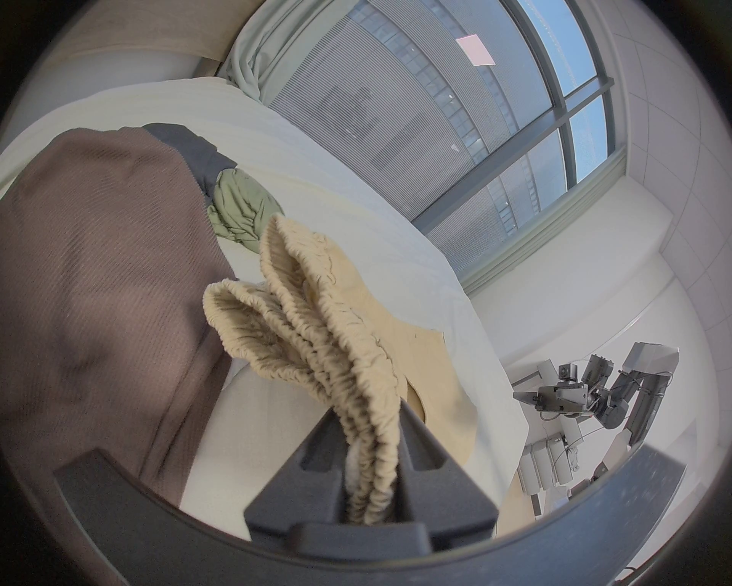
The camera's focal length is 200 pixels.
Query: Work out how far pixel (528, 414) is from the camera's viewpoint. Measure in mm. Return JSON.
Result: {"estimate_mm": 1766}
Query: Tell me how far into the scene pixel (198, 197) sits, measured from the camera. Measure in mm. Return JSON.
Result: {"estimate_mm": 144}
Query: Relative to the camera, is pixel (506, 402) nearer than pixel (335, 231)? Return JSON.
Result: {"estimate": false}
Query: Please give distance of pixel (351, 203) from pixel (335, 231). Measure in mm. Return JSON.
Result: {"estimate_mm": 238}
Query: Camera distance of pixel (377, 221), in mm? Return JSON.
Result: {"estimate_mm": 664}
